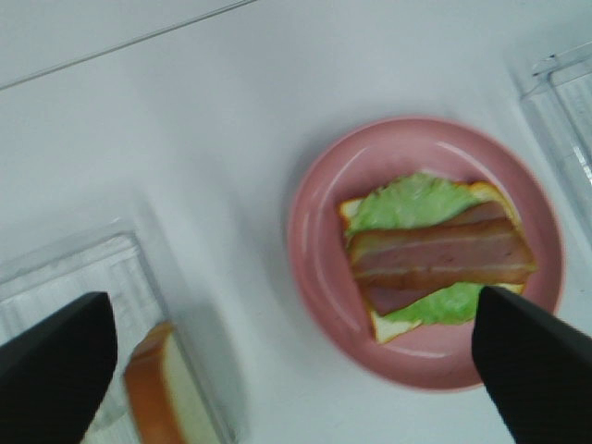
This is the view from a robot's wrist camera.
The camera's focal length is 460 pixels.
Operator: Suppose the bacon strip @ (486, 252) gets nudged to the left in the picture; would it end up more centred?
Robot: yes
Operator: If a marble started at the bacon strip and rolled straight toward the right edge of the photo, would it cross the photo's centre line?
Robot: no
